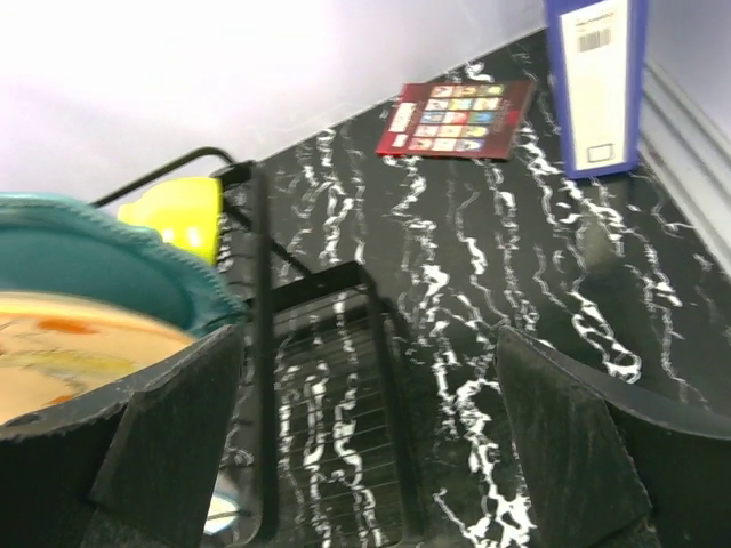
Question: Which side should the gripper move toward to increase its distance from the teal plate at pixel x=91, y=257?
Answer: right

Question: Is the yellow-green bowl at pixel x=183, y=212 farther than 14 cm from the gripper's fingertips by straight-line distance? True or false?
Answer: true

